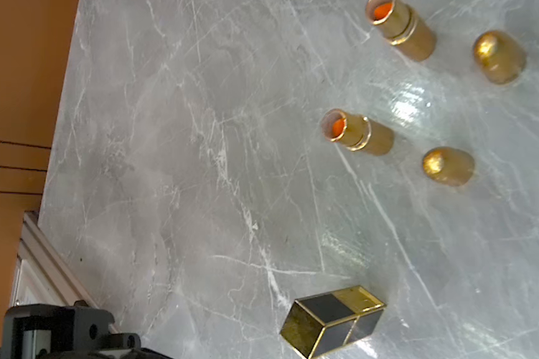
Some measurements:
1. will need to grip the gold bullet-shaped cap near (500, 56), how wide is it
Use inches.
~0.8 inches
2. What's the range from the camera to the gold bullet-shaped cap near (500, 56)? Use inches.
~7.8 inches
